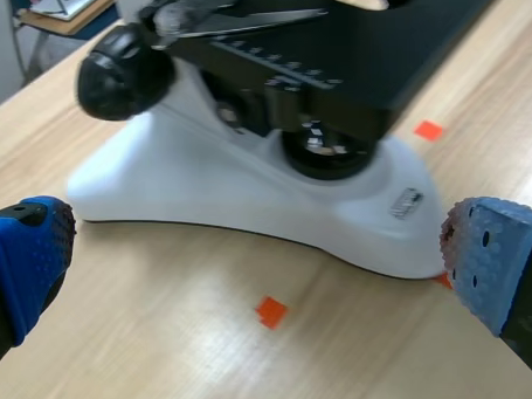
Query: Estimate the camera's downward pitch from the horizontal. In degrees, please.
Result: 53°
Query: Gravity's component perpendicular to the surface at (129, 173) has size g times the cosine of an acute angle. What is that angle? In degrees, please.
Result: 26°
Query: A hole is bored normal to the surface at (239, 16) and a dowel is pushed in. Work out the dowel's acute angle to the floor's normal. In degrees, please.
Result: 1°
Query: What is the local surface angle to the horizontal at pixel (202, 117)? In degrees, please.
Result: 80°
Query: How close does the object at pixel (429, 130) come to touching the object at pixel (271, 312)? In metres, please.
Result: 0.19 m
